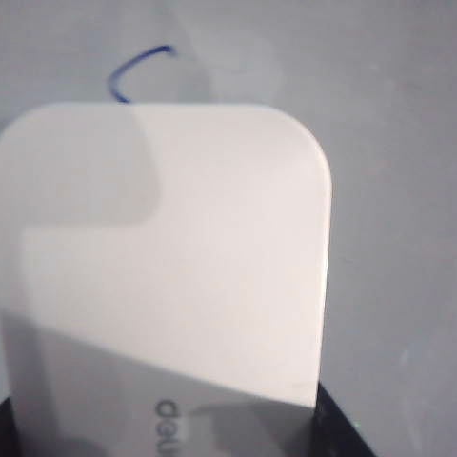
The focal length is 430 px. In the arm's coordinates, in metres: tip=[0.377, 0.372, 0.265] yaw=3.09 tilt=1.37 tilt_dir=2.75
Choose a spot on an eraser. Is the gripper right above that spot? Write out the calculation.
Eraser: at (162, 268)
Going straight down, the gripper lands at: (173, 395)
Gap right in the image ≈ 0.016 m (measured parallel to the ground, though from here the point appears left of the landing spot)
Gap up in the image ≈ 0.025 m
Image right, in the arm's axes = (cos(yaw), sin(yaw)) = (cos(3.09), sin(3.09)) = (-0.999, 0.052)
Image up, in the arm's axes = (-sin(yaw), cos(yaw)) = (-0.052, -0.999)
Move = gap right × image right + gap up × image up = 0.016 × (-0.999, 0.052) + 0.025 × (-0.052, -0.999) = (-0.017, -0.024) m
Target = tip + move = (0.377, 0.372) + (-0.017, -0.024) = (0.360, 0.348) m
Distance to move = √((-0.017)² + (-0.024)²) = 0.029 m
Lined up (within 0.02 m)? 0.029 ≥ 0.02, so no
